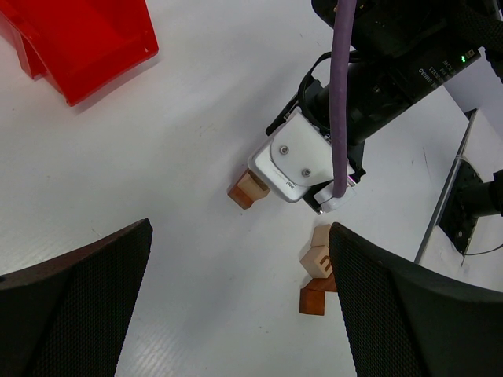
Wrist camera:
Q: The red plastic bin located at (81, 43) is fixed in place; which horizontal direction should the plain tan cube located at (315, 261) be shifted to reach it?
A) right B) left
A: B
Q: In screen terms, is the plain tan cube located at (315, 261) up or down from the red plastic bin located at (81, 43)?
A) down B) up
A: A
